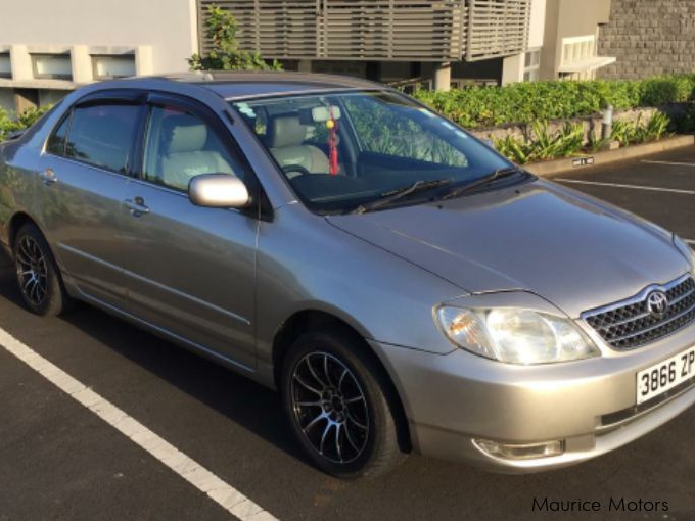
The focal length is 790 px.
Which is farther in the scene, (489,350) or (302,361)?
(302,361)

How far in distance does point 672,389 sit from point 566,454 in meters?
0.56

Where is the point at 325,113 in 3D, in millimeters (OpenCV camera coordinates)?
(-117, -783, 4203)

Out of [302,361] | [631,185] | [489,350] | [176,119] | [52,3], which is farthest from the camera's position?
[52,3]

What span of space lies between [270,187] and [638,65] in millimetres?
23757

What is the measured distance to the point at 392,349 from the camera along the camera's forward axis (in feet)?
9.66

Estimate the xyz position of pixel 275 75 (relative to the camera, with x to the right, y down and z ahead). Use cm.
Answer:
(-42, -108, 458)

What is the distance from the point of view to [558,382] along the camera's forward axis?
9.19 ft

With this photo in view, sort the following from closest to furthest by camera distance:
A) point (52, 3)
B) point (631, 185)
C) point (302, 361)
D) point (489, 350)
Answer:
point (489, 350) → point (302, 361) → point (631, 185) → point (52, 3)

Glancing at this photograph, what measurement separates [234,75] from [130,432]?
2.06 metres

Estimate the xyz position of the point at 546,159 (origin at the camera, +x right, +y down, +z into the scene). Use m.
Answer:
(2.93, -1.48, 11.60)

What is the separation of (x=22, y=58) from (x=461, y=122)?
10.5 m

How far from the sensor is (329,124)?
4.21 meters

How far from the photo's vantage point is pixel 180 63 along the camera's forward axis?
49.5ft

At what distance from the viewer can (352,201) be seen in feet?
11.8

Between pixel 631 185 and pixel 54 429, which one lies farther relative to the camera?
pixel 631 185

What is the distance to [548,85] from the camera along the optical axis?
12854 millimetres

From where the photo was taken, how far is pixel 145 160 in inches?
167

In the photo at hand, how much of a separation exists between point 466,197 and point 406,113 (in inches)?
39.1

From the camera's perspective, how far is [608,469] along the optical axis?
343 centimetres

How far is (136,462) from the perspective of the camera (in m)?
3.53

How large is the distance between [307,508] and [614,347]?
4.46 ft

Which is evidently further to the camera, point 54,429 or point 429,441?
point 54,429
